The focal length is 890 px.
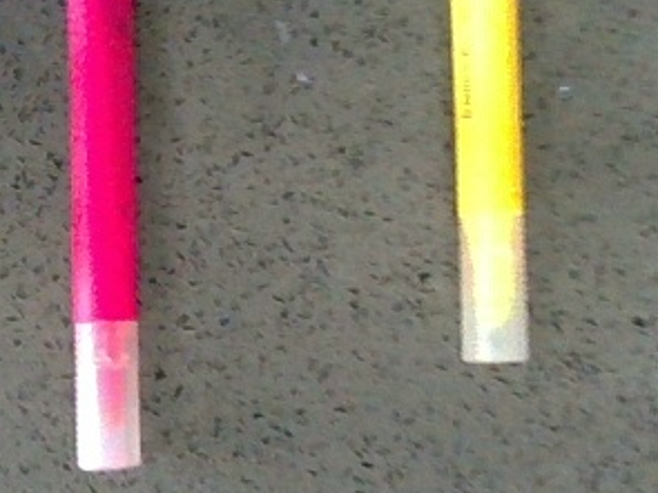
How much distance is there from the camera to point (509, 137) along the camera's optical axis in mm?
215

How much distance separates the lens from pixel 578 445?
0.220 meters

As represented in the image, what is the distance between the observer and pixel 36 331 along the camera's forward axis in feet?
0.708

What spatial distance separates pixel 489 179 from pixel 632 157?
0.039 m

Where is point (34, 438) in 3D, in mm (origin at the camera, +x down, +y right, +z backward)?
(48, -73, -213)

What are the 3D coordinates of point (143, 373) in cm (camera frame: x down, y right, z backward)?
(3.2, -4.6, -21.6)

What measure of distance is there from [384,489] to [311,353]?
0.038 metres

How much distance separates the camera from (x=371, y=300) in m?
0.221

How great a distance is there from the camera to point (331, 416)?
0.218 m

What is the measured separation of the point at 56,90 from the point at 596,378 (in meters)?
0.152

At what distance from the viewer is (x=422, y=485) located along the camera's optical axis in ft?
0.713

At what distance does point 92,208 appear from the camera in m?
0.207

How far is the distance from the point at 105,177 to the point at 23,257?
0.032m

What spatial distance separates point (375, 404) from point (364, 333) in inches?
0.70

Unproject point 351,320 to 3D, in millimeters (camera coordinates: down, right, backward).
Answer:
(18, 5, -220)

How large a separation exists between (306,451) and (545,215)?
83 mm

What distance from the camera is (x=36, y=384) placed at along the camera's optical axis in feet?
0.703

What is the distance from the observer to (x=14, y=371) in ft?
0.704
